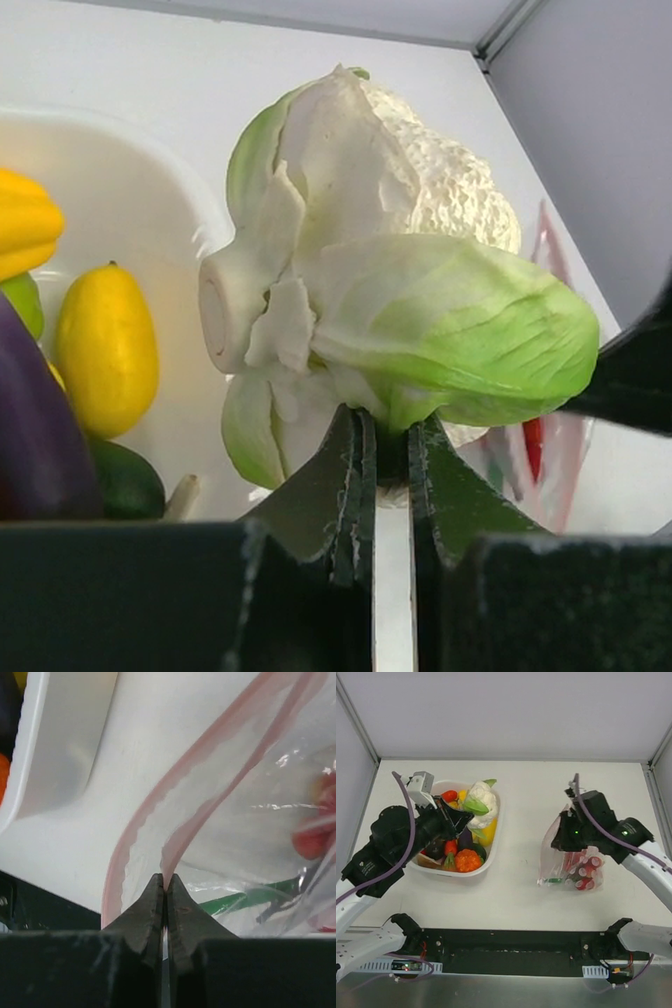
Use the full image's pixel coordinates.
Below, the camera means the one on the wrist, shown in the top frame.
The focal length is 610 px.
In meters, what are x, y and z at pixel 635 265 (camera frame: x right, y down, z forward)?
(0.408, -0.097, 0.794)

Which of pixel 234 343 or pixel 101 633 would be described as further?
pixel 234 343

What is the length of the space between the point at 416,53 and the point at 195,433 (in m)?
0.64

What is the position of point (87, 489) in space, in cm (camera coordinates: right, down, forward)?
(-13.3, 8.3, 34.0)

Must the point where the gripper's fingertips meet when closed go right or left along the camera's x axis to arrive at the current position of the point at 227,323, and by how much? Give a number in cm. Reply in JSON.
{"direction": "left", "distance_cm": 3.8}

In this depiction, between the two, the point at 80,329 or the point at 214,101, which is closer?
the point at 80,329

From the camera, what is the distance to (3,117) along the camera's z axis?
366 millimetres

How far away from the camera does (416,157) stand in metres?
0.13

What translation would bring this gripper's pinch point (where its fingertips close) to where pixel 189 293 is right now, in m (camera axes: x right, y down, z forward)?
(-0.105, -0.047, 0.247)

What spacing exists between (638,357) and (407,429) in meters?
0.25

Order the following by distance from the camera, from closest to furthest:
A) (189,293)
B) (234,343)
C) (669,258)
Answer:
(234,343), (189,293), (669,258)

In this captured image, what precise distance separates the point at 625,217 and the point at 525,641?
87.2 centimetres

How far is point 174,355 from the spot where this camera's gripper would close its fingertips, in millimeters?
304

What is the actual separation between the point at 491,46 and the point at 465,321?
92.6 centimetres

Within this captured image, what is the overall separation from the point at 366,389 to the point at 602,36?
847 millimetres

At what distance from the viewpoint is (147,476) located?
0.39 metres

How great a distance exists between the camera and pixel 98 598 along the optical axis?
0.03 m

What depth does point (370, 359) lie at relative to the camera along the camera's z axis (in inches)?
4.58

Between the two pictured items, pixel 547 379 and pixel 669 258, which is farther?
pixel 669 258

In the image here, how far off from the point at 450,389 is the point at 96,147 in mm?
346

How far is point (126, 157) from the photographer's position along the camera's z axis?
0.39 metres

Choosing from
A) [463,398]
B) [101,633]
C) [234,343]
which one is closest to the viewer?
[101,633]

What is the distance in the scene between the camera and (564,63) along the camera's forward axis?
82.5 cm

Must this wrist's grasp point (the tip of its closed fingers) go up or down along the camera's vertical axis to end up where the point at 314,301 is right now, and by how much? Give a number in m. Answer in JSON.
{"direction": "up", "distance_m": 0.028}

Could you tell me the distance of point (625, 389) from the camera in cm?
33.0

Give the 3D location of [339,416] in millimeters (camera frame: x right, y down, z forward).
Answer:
(1, 17, 127)

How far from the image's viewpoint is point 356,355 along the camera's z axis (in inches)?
4.66
